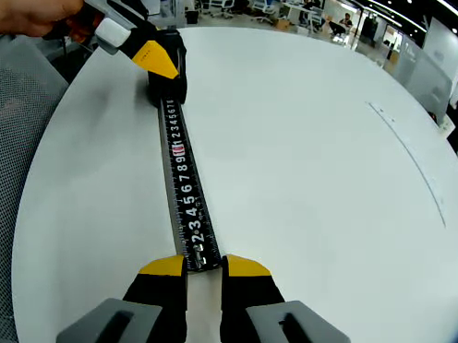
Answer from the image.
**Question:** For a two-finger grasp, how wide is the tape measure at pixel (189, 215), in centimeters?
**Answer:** Roughly 2.6 cm.

